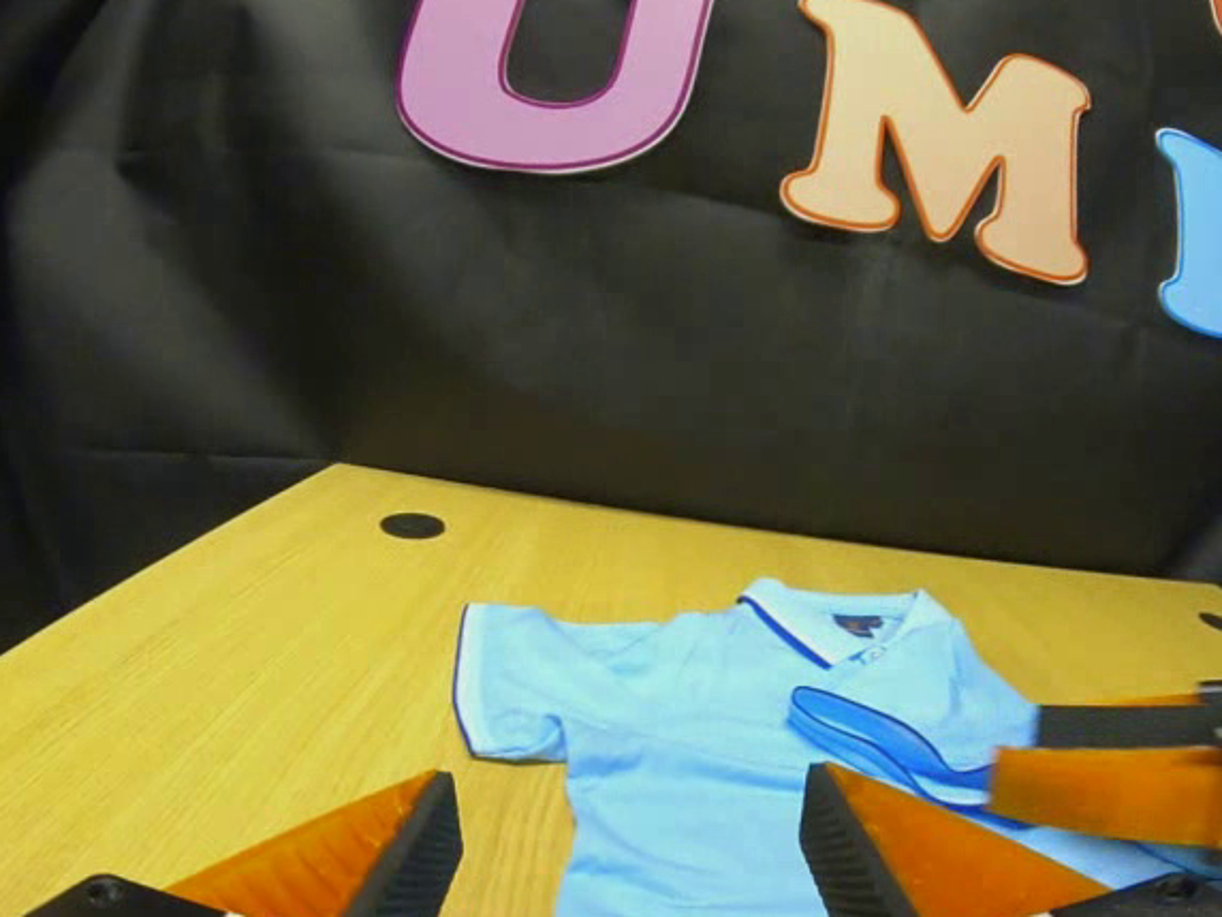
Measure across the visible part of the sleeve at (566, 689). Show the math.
Physical size: about 9.5 cm
Edge pixels: (453, 676), (635, 698)
Size in the image = sqrt((635 - 453)^2 + (698 - 676)^2) = 183 px
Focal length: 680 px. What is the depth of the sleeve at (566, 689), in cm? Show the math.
Distance = focal length * physical size / size in the image = 680 * 9.5 / 183 = 35.3 cm
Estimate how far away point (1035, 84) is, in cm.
48.8
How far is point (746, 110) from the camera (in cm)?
50.8
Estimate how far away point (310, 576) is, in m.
0.410
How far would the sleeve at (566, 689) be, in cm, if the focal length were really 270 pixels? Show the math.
Distance = focal length * physical size / size in the image = 270 * 9.5 / 183 = 14.0 cm
